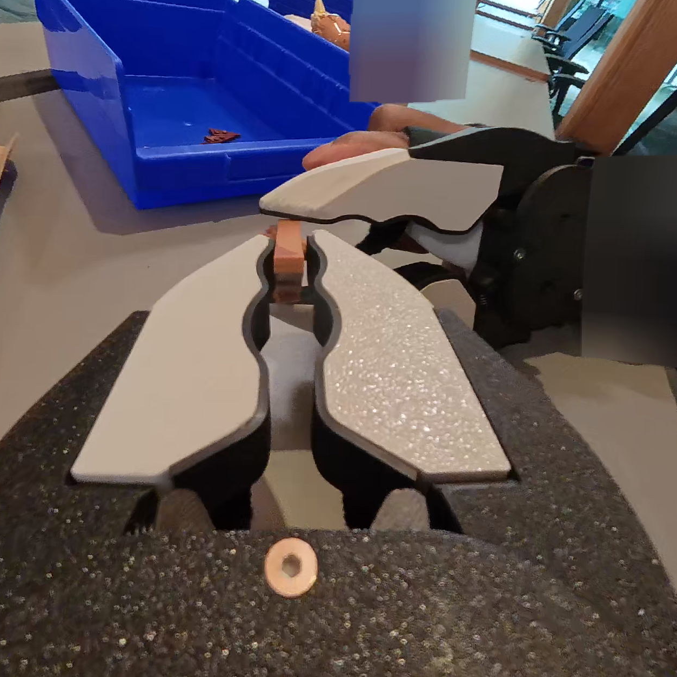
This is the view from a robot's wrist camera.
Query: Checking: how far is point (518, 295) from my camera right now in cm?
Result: 19.1 centimetres
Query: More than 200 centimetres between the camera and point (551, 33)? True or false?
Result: True
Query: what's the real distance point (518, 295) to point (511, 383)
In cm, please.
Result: 12.0 centimetres
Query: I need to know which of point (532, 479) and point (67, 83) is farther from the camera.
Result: Point (67, 83)
